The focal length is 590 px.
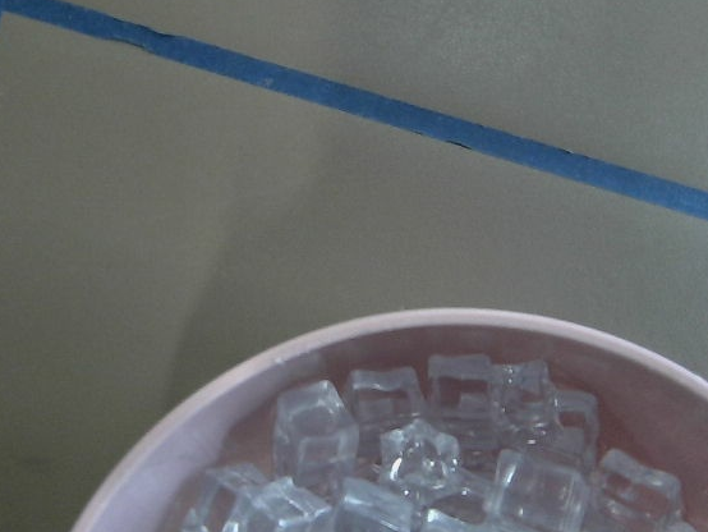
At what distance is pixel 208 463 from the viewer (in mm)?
185

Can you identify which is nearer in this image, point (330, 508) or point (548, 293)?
point (330, 508)

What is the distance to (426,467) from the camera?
0.181m

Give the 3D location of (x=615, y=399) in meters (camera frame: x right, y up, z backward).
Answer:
(0.078, -0.040, -0.175)

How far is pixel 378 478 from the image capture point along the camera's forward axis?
7.14 inches

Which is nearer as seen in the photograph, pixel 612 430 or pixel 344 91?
pixel 612 430

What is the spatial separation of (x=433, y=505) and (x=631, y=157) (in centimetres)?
14.7

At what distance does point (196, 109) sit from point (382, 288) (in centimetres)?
10.0

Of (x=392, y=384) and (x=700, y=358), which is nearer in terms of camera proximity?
(x=392, y=384)

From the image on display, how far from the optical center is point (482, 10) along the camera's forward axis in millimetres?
225

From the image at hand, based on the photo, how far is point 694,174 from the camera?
0.732ft

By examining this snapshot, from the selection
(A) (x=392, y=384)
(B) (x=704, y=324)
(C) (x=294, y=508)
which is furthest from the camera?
(B) (x=704, y=324)

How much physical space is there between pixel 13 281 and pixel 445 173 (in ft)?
0.571

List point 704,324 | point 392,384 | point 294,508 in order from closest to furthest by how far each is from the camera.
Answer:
point 294,508 → point 392,384 → point 704,324

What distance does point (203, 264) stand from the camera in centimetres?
23.1

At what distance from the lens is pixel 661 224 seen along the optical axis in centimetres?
22.4

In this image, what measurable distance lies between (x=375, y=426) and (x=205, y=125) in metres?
0.130

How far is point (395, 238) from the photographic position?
0.228m

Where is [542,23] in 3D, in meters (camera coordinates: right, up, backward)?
(0.072, 0.092, -0.224)

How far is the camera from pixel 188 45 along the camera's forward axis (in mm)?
230

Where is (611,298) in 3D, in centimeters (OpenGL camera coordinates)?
(9.8, -1.2, -22.5)

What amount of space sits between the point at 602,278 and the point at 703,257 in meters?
0.039

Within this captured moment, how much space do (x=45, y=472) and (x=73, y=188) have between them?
0.112 meters
